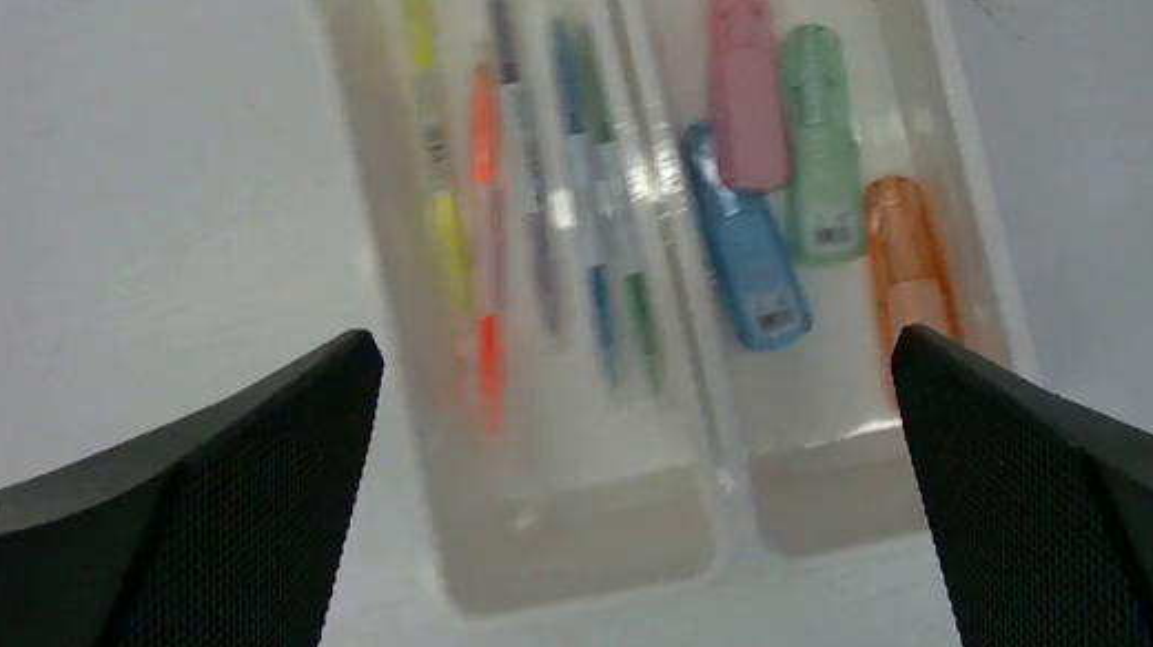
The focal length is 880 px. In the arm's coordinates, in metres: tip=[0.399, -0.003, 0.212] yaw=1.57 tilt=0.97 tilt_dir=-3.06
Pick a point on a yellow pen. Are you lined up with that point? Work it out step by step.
Yellow pen: at (442, 211)
Where the gripper would land if it went straight down: (688, 315)
Gap right in the image ~ -0.097 m
Gap up in the image ~ 0.038 m
Image right, in the arm's axes = (cos(yaw), sin(yaw)) = (cos(1.57), sin(1.57)) = (0.001, 1.000)
Image up, in the arm's axes = (-sin(yaw), cos(yaw)) = (-1.000, 0.001)
Move = gap right * image right + gap up * image up = -0.097 * (0.001, 1.000) + 0.038 * (-1.000, 0.001) = (-0.038, -0.097) m
Target = tip + move = (0.399, -0.003) + (-0.038, -0.097) = (0.361, -0.100) m
Length of the move = sqrt((-0.038)**2 + (-0.097)**2) = 0.104 m
Lined up (within 0.02 m)? 0.104 >= 0.02, so no
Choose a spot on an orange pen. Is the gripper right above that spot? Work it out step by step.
Orange pen: at (482, 83)
Where the gripper would land if it went straight down: (688, 315)
Gap right in the image ~ -0.082 m
Gap up in the image ~ 0.088 m
Image right, in the arm's axes = (cos(yaw), sin(yaw)) = (cos(1.57), sin(1.57)) = (0.001, 1.000)
Image up, in the arm's axes = (-sin(yaw), cos(yaw)) = (-1.000, 0.001)
Move = gap right * image right + gap up * image up = -0.082 * (0.001, 1.000) + 0.088 * (-1.000, 0.001) = (-0.088, -0.082) m
Target = tip + move = (0.399, -0.003) + (-0.088, -0.082) = (0.311, -0.085) m
Length of the move = sqrt((-0.088)**2 + (-0.082)**2) = 0.120 m
Lined up (within 0.02 m)? 0.120 >= 0.02, so no
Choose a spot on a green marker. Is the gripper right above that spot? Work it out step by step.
Green marker: at (828, 189)
Where the gripper would land if it went straight down: (688, 315)
Gap right in the image ~ 0.047 m
Gap up in the image ~ 0.045 m
Image right, in the arm's axes = (cos(yaw), sin(yaw)) = (cos(1.57), sin(1.57)) = (0.001, 1.000)
Image up, in the arm's axes = (-sin(yaw), cos(yaw)) = (-1.000, 0.001)
Move = gap right * image right + gap up * image up = 0.047 * (0.001, 1.000) + 0.045 * (-1.000, 0.001) = (-0.045, 0.047) m
Target = tip + move = (0.399, -0.003) + (-0.045, 0.047) = (0.354, 0.044) m
Length of the move = sqrt((-0.045)**2 + 0.047**2) = 0.065 m
Lined up (within 0.02 m)? 0.065 >= 0.02, so no
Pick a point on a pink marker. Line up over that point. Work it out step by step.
Pink marker: at (748, 94)
Where the gripper would land if it went straight down: (688, 315)
Gap right in the image ~ 0.019 m
Gap up in the image ~ 0.078 m
Image right, in the arm's axes = (cos(yaw), sin(yaw)) = (cos(1.57), sin(1.57)) = (0.001, 1.000)
Image up, in the arm's axes = (-sin(yaw), cos(yaw)) = (-1.000, 0.001)
Move = gap right * image right + gap up * image up = 0.019 * (0.001, 1.000) + 0.078 * (-1.000, 0.001) = (-0.078, 0.019) m
Target = tip + move = (0.399, -0.003) + (-0.078, 0.019) = (0.321, 0.016) m
Length of the move = sqrt((-0.078)**2 + 0.019**2) = 0.080 m
Lined up before moving (within 0.02 m)? 0.080 >= 0.02, so no
